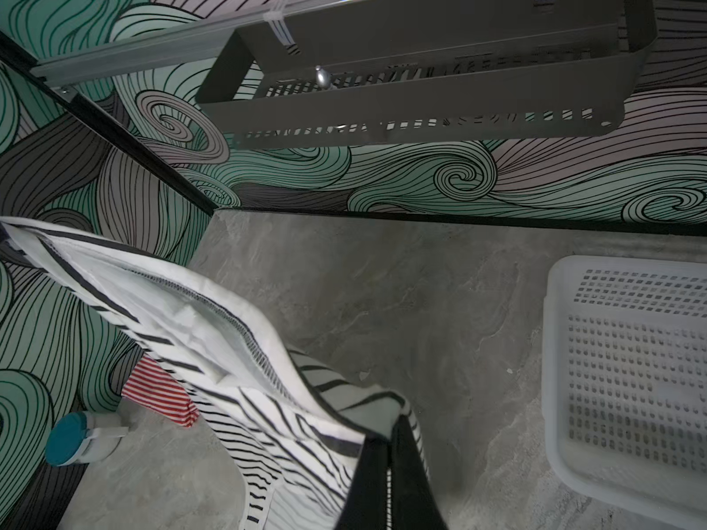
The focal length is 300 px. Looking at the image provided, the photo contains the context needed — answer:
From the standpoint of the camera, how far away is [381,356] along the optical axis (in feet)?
1.778

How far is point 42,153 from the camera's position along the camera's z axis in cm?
63.9

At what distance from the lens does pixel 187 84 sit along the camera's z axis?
0.550 m

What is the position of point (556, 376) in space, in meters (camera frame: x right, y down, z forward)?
(0.248, 0.127, 0.339)

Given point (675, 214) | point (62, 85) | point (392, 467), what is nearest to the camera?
point (392, 467)

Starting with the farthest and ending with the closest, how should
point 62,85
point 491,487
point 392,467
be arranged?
point 62,85
point 491,487
point 392,467

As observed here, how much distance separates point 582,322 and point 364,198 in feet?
1.541

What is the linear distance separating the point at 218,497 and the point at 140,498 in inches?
6.98

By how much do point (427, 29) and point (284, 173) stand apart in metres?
0.455

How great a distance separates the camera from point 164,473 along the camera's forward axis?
0.618 m

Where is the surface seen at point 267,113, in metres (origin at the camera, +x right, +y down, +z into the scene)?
(-0.084, -0.142, 0.309)

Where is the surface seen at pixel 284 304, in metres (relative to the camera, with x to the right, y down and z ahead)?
(-0.145, 0.082, 0.673)

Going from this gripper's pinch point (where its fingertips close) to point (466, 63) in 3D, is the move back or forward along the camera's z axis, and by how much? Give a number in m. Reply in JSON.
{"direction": "forward", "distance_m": 0.197}

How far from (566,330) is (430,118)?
1.269 ft

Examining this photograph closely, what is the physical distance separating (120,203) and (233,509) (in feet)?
2.165

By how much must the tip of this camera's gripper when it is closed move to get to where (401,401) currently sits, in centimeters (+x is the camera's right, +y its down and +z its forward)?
(0.7, -0.6, 0.5)

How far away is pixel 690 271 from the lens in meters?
0.324

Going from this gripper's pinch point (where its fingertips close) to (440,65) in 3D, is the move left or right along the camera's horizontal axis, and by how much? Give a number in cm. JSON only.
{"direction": "right", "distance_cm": 8.4}

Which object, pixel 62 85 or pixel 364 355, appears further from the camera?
pixel 62 85

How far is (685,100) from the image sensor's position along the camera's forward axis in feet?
0.988

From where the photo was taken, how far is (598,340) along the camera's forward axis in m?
0.412

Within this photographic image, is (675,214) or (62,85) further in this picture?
(62,85)

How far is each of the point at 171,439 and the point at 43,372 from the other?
0.284 meters

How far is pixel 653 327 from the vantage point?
1.288ft

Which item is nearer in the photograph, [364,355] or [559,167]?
[559,167]

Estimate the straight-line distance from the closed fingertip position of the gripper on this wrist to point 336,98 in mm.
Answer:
253

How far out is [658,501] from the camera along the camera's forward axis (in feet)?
0.884
